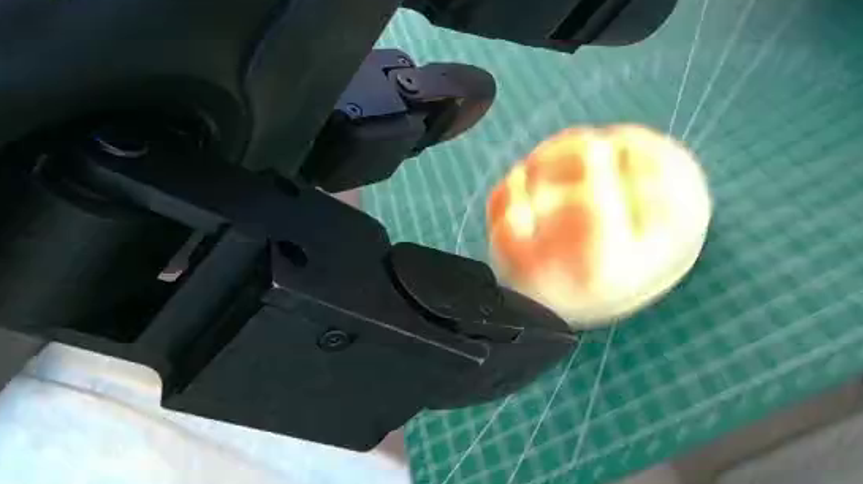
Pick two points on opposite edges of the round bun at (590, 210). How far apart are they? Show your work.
Actual size ≈ 6.8 cm
Edge pixels: (536, 147), (663, 295)
Apparent size = sqrt((663 - 536)^2 + (295 - 147)^2) = 195 px
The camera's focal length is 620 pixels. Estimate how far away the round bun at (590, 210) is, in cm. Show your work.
Distance from the camera = focal length * actual size / apparent size = 620 * 6.8 / 195 = 21.6 cm
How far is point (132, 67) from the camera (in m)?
0.06
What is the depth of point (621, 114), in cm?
28.3
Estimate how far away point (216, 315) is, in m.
0.07
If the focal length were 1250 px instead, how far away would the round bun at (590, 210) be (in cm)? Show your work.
Distance from the camera = focal length * actual size / apparent size = 1250 * 6.8 / 195 = 43.6 cm
